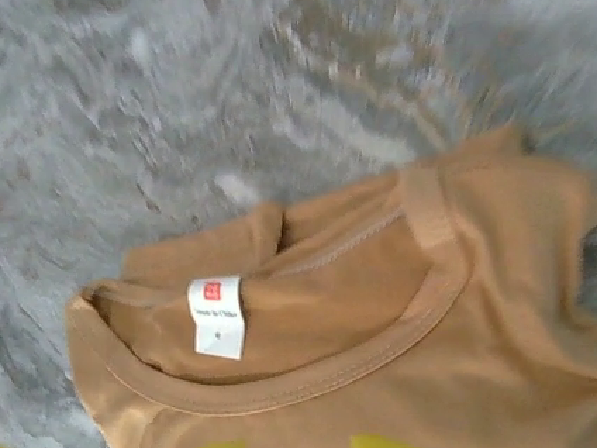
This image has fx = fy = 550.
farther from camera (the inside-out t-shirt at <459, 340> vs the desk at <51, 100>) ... the desk
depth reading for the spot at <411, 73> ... 0.22 meters
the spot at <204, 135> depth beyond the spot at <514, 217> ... 0.12 meters
